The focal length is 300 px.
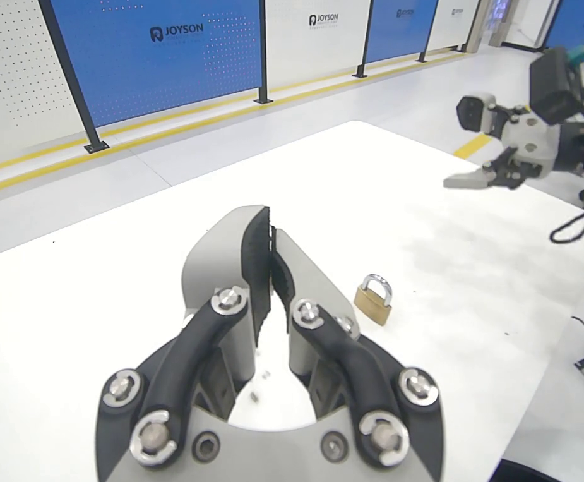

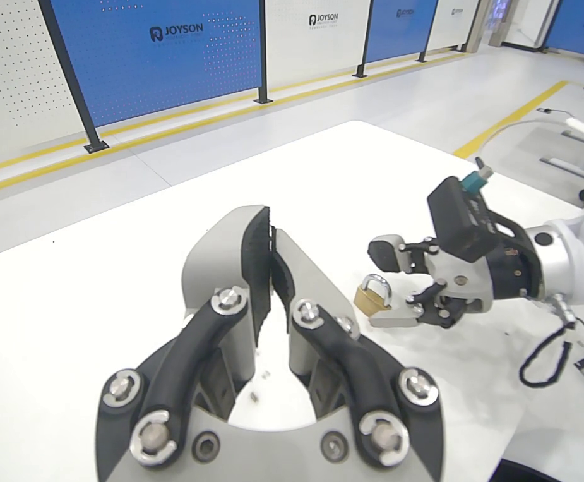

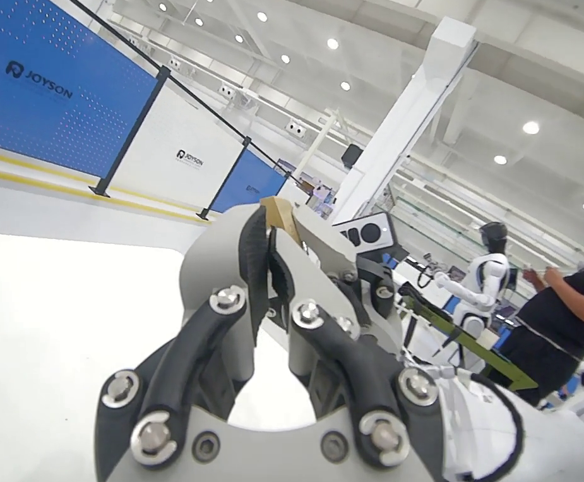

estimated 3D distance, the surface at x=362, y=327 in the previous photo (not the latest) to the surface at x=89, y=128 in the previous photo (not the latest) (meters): 2.23
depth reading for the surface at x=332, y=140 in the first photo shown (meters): 0.73
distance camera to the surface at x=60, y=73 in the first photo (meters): 1.63
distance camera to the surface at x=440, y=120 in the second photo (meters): 2.56
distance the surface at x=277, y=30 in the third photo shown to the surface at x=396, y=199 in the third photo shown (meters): 4.81
